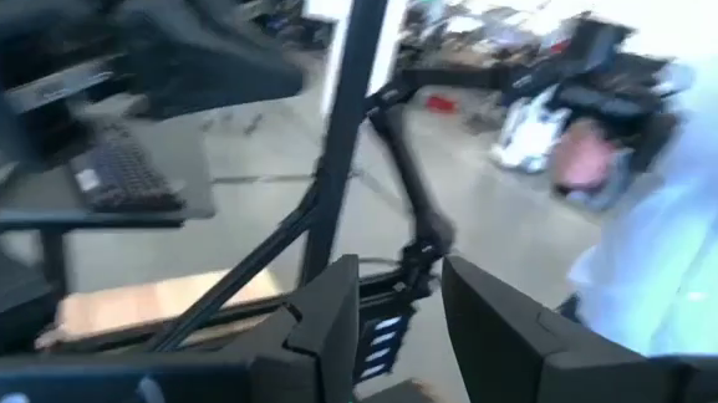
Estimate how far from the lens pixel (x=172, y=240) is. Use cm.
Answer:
208.2 centimeters
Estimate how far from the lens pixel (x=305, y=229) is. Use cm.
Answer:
53.8 centimeters
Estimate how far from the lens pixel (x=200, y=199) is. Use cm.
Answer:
79.3 centimeters
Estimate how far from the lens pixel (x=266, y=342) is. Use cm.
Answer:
6.1 centimeters
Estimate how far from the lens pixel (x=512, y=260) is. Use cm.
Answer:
269.3 centimeters
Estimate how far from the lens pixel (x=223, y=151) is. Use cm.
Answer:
316.4 centimeters
